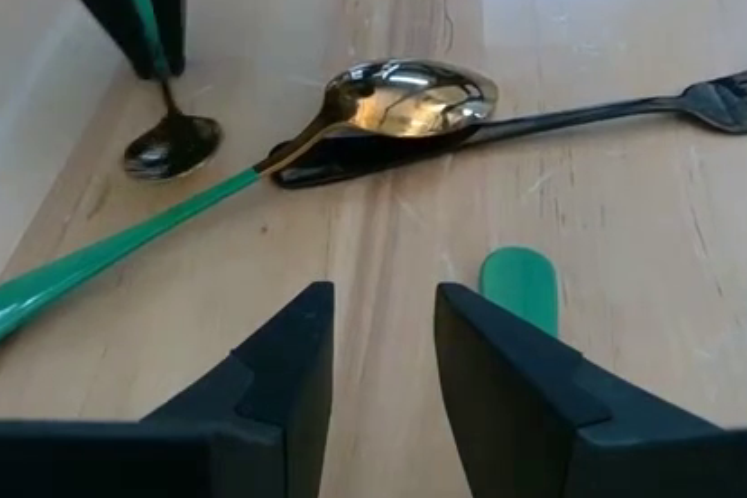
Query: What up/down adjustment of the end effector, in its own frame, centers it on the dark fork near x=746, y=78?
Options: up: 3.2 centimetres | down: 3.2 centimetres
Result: up: 3.2 centimetres
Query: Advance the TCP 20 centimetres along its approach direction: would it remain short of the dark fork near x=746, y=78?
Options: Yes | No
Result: No
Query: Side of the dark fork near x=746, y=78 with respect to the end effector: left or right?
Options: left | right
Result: right
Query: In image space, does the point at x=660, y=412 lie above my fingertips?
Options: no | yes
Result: no
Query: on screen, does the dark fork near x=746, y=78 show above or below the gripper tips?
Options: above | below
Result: above
